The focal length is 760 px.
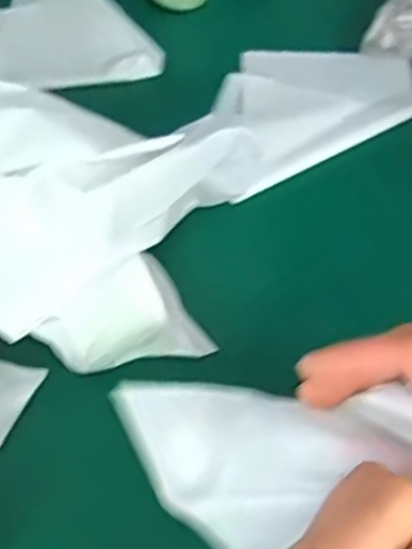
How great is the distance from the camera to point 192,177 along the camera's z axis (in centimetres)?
50.3

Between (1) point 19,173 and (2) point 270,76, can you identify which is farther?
(2) point 270,76

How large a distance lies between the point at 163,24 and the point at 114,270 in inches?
13.88

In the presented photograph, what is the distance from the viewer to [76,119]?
504 millimetres

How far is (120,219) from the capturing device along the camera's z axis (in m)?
0.472

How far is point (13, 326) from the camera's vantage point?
46.6 cm

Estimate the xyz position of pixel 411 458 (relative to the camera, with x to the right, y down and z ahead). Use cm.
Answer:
(8.3, 7.5, 29.4)

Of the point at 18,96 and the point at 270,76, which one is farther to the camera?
the point at 270,76

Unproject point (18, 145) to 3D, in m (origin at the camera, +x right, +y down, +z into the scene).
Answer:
(-0.106, -0.071, 0.458)

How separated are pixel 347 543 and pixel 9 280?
0.940ft

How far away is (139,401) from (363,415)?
131mm

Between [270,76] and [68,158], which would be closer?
[68,158]

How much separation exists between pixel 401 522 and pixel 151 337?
0.273 metres

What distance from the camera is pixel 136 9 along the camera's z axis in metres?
0.745

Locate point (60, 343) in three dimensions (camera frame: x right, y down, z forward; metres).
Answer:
(-0.089, 0.044, 0.475)

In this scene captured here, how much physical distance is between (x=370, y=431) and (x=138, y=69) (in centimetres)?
46.1

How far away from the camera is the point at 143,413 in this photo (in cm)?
39.8

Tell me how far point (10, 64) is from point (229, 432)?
1.498 ft

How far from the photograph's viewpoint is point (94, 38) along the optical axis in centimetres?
71.9

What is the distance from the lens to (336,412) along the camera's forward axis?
333mm

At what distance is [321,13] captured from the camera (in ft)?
2.541
